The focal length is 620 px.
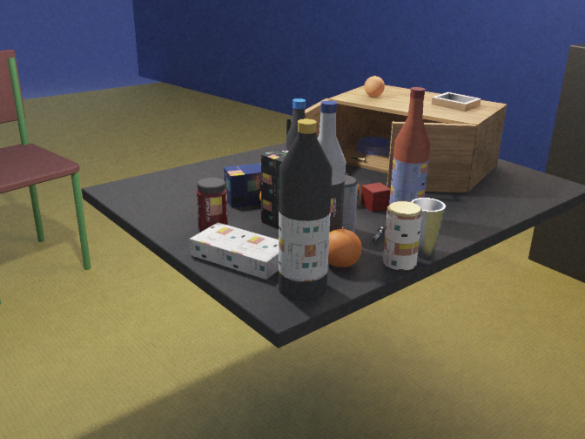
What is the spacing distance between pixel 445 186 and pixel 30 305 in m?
1.66

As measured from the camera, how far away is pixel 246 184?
1.45m

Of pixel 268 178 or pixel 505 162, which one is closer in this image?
pixel 268 178

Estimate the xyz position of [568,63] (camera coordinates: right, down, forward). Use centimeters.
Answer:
(108.8, -61.6, 240.9)

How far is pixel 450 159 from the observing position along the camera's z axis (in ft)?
5.02

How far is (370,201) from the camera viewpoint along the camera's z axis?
56.86 inches

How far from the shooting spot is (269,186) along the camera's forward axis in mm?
1333

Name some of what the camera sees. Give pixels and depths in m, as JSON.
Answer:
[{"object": "cup", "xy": [429, 225], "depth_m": 1.206}, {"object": "box", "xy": [243, 185], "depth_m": 1.445}, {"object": "ball", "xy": [374, 86], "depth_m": 1.702}, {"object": "jar", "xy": [211, 203], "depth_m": 1.294}]

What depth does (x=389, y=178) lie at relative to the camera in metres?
1.56

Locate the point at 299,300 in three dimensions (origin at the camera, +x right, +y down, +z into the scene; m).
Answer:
(0.013, 0.143, 1.091)

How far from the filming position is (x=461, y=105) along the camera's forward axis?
5.295ft

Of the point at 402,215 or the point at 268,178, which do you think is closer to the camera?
the point at 402,215

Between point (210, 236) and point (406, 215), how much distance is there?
385mm

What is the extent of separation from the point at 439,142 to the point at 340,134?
0.36 m

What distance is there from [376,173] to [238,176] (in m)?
0.44

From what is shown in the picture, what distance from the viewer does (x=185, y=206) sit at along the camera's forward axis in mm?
1459

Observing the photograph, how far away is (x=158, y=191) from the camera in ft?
5.07
